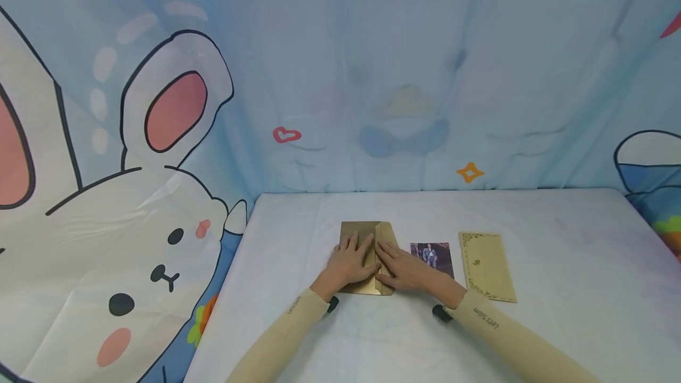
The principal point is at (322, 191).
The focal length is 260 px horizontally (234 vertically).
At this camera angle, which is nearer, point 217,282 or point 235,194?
point 217,282

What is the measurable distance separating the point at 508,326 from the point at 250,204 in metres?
0.717

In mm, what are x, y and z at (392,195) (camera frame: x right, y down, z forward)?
(212, 14, 795)

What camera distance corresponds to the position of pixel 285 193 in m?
0.880

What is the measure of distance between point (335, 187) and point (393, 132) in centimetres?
28.6

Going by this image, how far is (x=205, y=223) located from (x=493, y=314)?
0.614m

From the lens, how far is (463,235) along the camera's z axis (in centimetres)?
65.3

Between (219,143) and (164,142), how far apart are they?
19.1 centimetres

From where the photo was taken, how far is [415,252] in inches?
25.71

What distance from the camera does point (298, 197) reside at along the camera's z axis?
0.865 metres

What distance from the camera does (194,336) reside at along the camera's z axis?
0.585 metres

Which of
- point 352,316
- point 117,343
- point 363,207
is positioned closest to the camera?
point 117,343

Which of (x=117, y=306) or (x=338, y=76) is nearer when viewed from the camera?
(x=117, y=306)

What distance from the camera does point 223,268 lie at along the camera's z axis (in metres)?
0.691

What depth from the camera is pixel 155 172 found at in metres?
0.473

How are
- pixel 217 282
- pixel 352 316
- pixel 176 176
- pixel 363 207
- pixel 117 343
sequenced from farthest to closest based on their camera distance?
1. pixel 363 207
2. pixel 217 282
3. pixel 352 316
4. pixel 176 176
5. pixel 117 343

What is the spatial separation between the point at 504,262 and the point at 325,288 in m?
0.413

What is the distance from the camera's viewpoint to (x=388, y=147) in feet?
2.134

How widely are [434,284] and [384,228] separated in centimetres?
23.3

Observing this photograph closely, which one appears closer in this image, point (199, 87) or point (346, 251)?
point (199, 87)

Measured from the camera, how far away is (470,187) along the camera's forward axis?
75.9 cm

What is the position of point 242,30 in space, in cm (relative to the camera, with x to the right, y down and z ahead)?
(-14.2, -31.9, 46.5)

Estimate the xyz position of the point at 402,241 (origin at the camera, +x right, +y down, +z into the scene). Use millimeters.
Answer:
(208, 143, 679)
